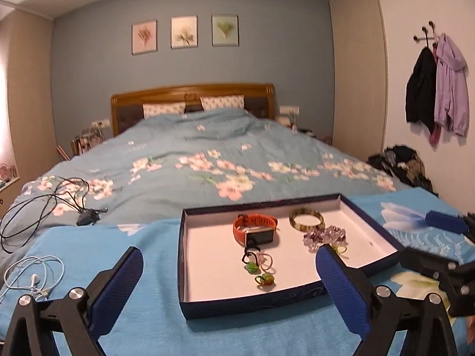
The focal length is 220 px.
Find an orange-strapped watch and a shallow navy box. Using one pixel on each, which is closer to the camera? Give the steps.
Orange-strapped watch: at (248, 236), depth ≈ 29.3 cm
Shallow navy box: at (215, 285), depth ≈ 23.6 cm
Comparison: 23.6 < 29.3
Closer: shallow navy box
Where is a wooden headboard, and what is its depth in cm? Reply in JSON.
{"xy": [126, 107], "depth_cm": 202.5}
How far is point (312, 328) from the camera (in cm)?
17.1
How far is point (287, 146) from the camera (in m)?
1.23
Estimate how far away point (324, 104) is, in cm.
238.6
